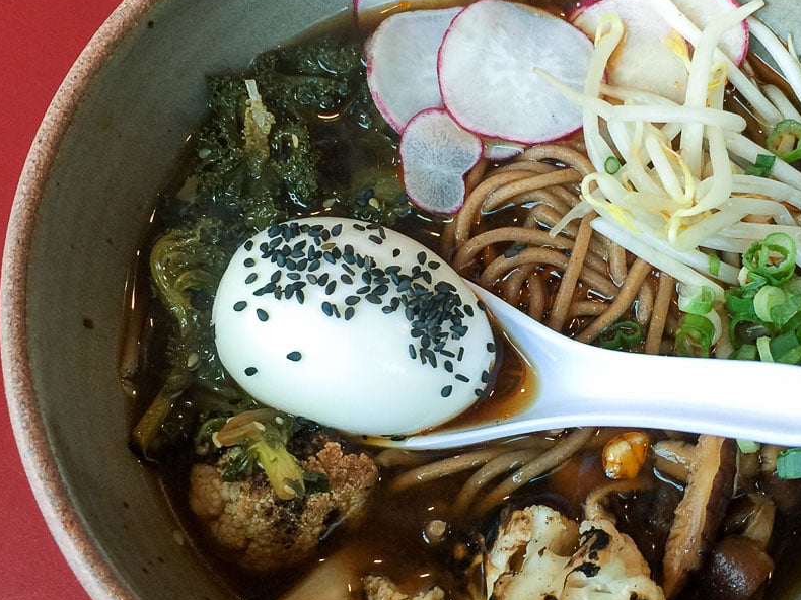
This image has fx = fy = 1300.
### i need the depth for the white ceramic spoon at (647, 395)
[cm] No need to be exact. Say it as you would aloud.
twenty-six centimetres

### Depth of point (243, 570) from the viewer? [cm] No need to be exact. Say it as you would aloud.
twenty-five centimetres

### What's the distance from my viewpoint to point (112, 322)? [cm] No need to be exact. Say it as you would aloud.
twenty-six centimetres

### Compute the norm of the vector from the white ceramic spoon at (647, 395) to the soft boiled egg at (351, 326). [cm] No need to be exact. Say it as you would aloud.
six centimetres

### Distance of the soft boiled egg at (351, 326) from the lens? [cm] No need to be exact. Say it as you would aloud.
twenty-five centimetres

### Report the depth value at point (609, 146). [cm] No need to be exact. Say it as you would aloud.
twenty-eight centimetres

